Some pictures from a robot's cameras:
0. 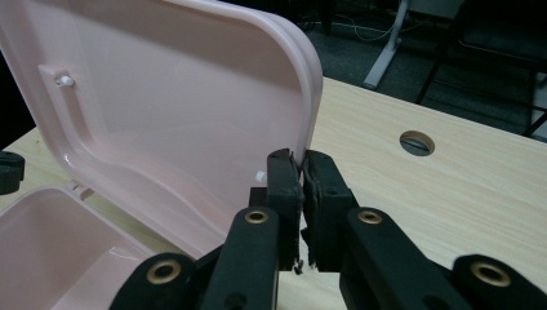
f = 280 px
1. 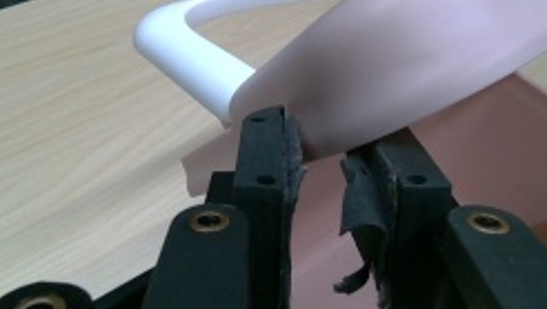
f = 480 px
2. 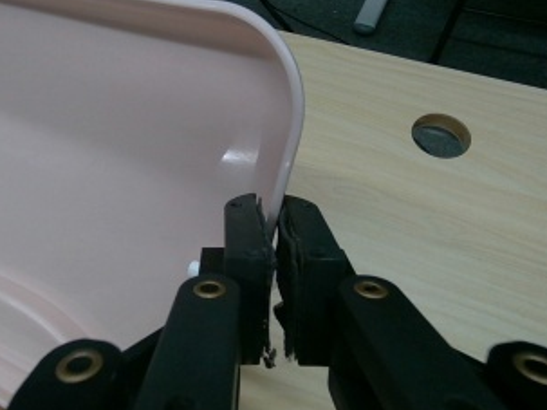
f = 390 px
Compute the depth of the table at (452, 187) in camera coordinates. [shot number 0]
The z-distance from the camera to the table at (452, 187) is 36.2 cm.
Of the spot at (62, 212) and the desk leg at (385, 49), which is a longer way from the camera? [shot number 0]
Of the spot at (62, 212) and the desk leg at (385, 49), the more distant from the viewpoint is the desk leg at (385, 49).
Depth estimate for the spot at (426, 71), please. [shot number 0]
The range from the camera to the spot at (426, 71) is 151.6 cm.
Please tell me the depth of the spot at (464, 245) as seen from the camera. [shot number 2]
The range from the camera to the spot at (464, 245) is 31.4 cm.
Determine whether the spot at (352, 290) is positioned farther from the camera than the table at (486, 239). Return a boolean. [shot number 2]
false
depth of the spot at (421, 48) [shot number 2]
The scene depth at the spot at (421, 48) is 133.1 cm.
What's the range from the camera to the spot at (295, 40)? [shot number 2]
From where the picture was taken, the spot at (295, 40) is about 42.4 cm away.
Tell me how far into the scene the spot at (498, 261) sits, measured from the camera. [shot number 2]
The distance between the lens and the spot at (498, 261) is 30.8 cm.
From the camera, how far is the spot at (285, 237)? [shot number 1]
Along the camera's viewing axis, the spot at (285, 237) is 8.0 cm out.
